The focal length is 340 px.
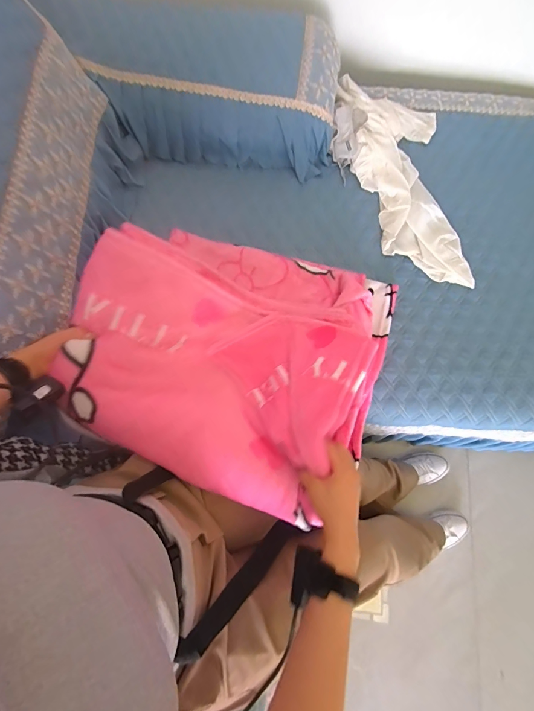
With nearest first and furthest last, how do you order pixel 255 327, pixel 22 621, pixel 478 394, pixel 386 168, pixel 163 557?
pixel 22 621 → pixel 163 557 → pixel 255 327 → pixel 478 394 → pixel 386 168

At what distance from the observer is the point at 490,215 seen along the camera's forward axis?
88.3 cm

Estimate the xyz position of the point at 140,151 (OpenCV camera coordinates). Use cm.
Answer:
(-32.7, -52.6, 88.0)

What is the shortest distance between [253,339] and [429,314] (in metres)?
0.44

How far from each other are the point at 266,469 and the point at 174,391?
18.8 cm

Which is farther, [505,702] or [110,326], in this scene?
[505,702]

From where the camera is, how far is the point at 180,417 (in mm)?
527

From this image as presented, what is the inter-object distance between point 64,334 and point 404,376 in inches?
25.43

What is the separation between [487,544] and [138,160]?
57.12 inches

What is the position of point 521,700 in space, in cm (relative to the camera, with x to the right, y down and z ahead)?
(67.6, 91.7, 90.6)

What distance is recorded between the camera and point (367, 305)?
2.428 ft

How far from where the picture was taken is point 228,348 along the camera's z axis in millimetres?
596

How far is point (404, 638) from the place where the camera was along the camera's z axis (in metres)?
0.94

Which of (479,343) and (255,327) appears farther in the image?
(479,343)

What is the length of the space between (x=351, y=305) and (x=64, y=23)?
903mm

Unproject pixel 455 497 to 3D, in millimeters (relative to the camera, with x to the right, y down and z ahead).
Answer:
(569, 431, 1032)

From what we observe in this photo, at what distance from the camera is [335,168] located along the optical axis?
0.89 m

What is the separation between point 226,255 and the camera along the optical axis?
0.77 m

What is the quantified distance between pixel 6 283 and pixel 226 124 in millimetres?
611

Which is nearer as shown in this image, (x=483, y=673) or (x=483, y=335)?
(x=483, y=335)

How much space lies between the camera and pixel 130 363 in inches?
20.58

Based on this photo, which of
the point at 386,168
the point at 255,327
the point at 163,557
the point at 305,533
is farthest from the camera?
the point at 386,168

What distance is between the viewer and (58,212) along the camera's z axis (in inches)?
26.12
